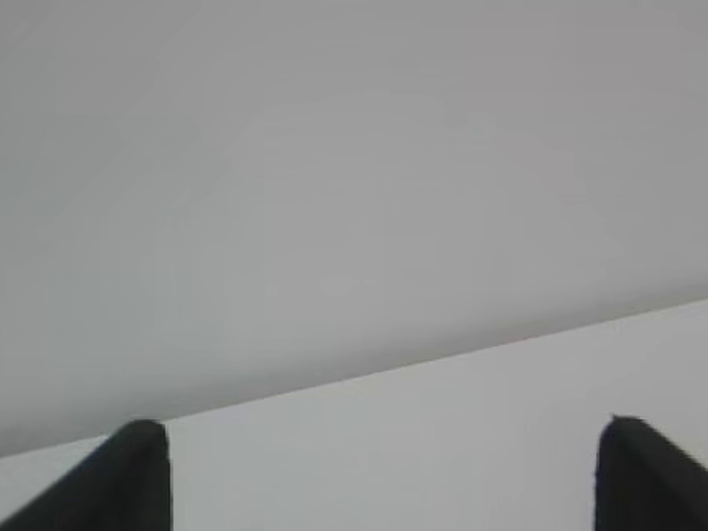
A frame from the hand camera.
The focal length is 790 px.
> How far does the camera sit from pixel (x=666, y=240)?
Approximately 56.8 cm.
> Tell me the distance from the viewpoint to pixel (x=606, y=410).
Approximately 51.3 cm.
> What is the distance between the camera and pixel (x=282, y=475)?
Approximately 47.8 cm.
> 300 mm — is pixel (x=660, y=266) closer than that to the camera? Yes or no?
No.
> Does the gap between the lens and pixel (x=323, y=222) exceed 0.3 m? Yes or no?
Yes.
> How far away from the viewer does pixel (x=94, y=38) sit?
Approximately 38.7 cm.
